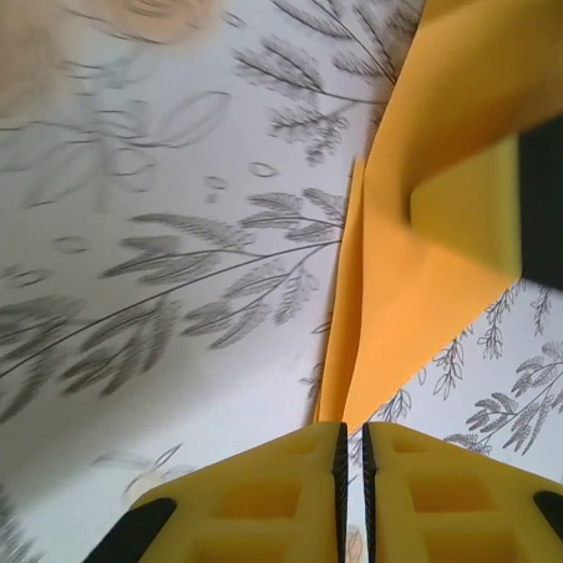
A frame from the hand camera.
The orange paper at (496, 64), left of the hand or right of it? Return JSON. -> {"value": "right"}
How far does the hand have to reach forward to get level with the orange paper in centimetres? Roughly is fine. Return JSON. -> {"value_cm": 12}
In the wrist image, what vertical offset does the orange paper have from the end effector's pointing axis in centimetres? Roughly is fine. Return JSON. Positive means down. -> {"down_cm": -6}
